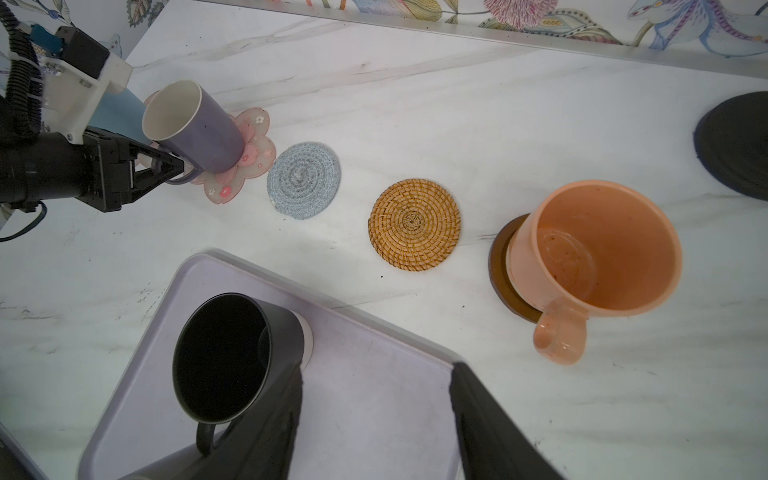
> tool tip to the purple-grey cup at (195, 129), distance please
Around 355 mm
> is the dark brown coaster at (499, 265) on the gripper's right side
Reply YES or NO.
YES
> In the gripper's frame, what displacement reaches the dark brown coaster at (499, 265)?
Right by 128 mm, down by 69 mm, forward by 175 mm
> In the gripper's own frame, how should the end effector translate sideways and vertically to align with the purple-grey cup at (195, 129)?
Left by 219 mm, up by 44 mm
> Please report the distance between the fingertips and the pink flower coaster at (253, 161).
Around 383 mm
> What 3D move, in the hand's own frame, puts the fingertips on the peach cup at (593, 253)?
Right by 204 mm, down by 43 mm, forward by 156 mm
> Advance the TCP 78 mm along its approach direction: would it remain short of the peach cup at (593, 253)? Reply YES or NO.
YES
